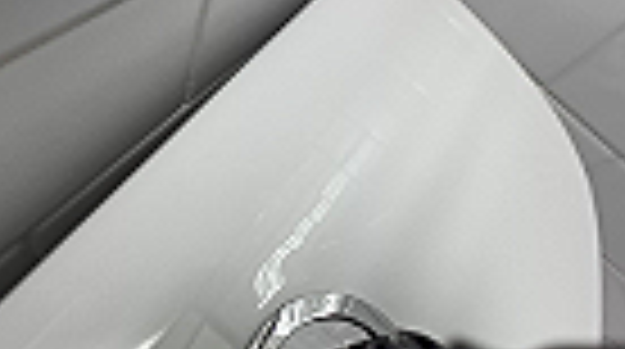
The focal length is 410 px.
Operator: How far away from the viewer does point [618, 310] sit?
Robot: ~0.402 m
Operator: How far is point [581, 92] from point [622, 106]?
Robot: ~0.029 m
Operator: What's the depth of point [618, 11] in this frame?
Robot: ~0.273 m
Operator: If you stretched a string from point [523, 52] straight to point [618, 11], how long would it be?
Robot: ~0.064 m
